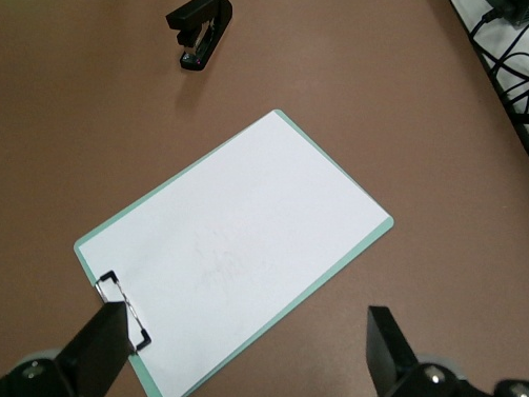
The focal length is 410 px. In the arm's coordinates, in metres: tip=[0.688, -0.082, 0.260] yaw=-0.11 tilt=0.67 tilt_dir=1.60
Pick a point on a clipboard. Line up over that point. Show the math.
Clipboard: at (214, 256)
Spot straight below the gripper: (297, 371)
Gap right in the picture ~ -0.088 m
Gap up in the picture ~ 0.117 m
Picture right, in the arm's axes = (cos(yaw), sin(yaw)) = (cos(-0.11), sin(-0.11)) = (0.994, -0.110)
Picture up, in the arm's axes = (-sin(yaw), cos(yaw)) = (0.110, 0.994)
Move = gap right * picture right + gap up * picture up = -0.088 * (0.994, -0.110) + 0.117 * (0.110, 0.994) = (-0.075, 0.126) m
New position = tip + move = (0.688, -0.082) + (-0.075, 0.126) = (0.613, 0.044) m
Distance to move = sqrt((-0.075)**2 + 0.126**2) = 0.147 m
Already lined up (within 0.02 m)? 0.147 >= 0.02, so no
